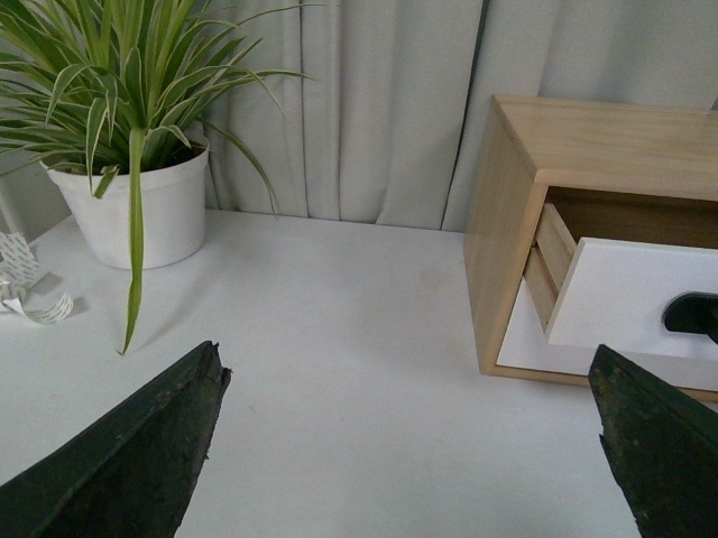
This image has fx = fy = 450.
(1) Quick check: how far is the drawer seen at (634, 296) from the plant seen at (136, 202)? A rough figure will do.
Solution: Close to 395mm.
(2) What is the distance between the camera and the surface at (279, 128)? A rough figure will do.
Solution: Estimated at 598mm.
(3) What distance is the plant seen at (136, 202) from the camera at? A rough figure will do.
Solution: The plant seen at (136, 202) sits about 398mm away.
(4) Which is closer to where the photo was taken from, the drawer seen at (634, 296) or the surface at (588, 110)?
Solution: the drawer seen at (634, 296)
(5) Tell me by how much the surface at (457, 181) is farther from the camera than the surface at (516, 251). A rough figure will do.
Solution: Around 262mm, I think.
